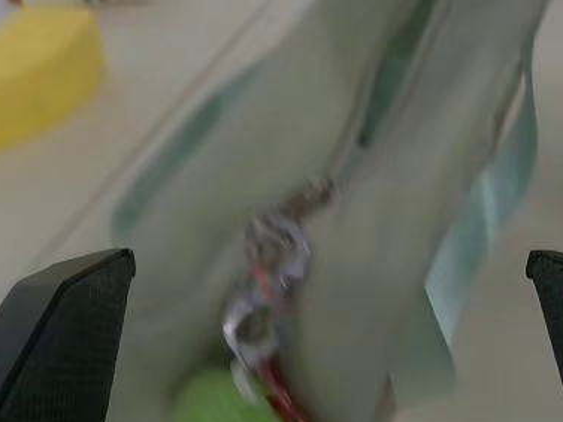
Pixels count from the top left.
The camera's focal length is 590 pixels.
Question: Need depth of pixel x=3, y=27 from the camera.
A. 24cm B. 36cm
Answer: B

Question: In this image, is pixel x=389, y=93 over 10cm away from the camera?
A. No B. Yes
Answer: B

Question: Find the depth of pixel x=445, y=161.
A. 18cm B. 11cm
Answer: A

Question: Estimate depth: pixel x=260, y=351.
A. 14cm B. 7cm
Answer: A

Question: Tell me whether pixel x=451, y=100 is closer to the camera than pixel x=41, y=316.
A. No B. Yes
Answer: A

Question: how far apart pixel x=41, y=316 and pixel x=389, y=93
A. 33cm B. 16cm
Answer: B

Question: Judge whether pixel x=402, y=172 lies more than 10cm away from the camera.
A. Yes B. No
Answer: A

